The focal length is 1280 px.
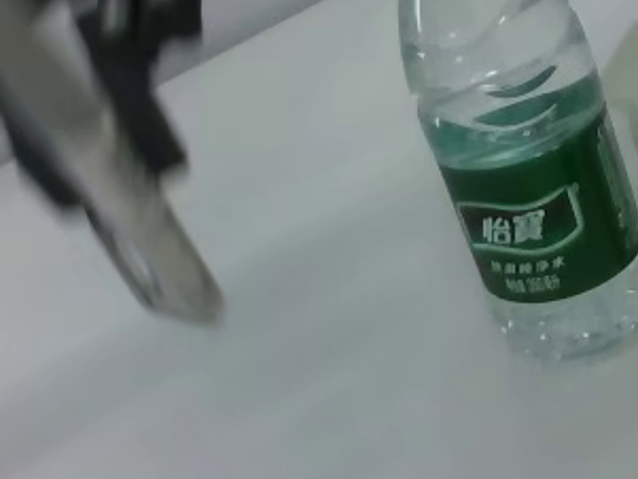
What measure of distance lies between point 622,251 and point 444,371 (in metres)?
0.09

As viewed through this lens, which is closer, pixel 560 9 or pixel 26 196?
pixel 560 9

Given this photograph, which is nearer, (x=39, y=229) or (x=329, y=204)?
(x=329, y=204)

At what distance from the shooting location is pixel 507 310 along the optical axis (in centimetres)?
44.6

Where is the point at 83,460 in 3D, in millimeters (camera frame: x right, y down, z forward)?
(-91, 87, 513)

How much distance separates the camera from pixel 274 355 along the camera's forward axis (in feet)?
1.73

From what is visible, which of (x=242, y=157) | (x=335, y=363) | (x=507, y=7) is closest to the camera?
(x=507, y=7)

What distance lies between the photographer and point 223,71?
871 mm

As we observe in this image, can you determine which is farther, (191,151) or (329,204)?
(191,151)

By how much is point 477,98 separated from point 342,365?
14.5 centimetres

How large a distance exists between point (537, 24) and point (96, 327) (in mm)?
295

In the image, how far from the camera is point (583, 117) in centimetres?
40.4

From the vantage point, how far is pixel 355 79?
0.77 metres

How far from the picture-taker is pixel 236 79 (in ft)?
2.78

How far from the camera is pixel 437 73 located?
0.40 m

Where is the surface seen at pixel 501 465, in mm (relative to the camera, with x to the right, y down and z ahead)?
(59, 73, 414)

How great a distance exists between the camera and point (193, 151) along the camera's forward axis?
0.76m

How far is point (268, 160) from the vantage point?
70.9cm

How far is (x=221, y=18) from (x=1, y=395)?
0.41 meters

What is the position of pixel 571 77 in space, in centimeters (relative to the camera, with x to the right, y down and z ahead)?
(7.9, -5.1, 39.9)

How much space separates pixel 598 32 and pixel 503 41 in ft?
1.04

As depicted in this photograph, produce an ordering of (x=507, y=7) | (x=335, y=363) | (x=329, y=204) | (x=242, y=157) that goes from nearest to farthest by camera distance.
(x=507, y=7) → (x=335, y=363) → (x=329, y=204) → (x=242, y=157)

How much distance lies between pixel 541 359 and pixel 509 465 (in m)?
0.05
